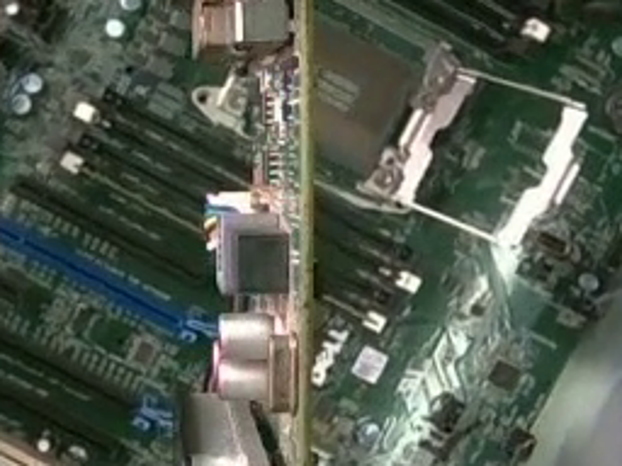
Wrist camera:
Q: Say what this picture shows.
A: It is a close-up view of a green computer circuit board, with another board seen edge-on running vertically through the middle in front of it.
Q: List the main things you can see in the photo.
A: A green circuit board with a processor socket and its open metal frame, dark slots, a blue slot, small chips, and a second board seen edge-on with connectors.
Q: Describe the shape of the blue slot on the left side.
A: Long, narrow and straight
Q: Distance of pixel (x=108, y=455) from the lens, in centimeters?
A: 39.4 cm.
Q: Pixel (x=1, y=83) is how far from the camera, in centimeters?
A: 38.5 cm.
